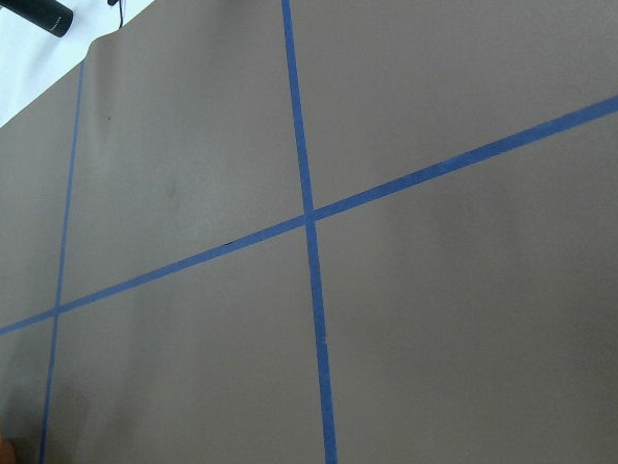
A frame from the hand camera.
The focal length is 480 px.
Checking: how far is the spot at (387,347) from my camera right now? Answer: Its depth is about 13.3 inches.
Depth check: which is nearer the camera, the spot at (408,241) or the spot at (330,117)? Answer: The spot at (408,241).
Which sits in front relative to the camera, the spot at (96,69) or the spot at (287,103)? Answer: Pretty sure it's the spot at (287,103).
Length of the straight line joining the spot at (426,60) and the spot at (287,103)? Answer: I get 5.5 inches.
